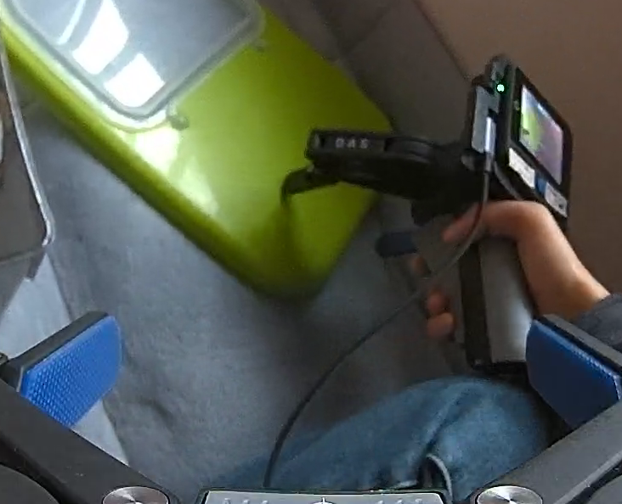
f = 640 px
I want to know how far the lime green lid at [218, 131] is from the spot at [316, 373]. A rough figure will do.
The distance is about 20 cm.
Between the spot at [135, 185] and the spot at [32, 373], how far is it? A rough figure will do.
I'd say 37 cm.
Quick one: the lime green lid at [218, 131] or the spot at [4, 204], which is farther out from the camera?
the lime green lid at [218, 131]
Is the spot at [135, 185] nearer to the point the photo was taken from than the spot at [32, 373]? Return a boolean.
false
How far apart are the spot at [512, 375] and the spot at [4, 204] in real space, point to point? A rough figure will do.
My estimate is 29 cm.
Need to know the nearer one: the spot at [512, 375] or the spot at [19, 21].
The spot at [512, 375] is closer to the camera.
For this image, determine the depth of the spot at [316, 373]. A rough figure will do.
I'd estimate 47 cm.
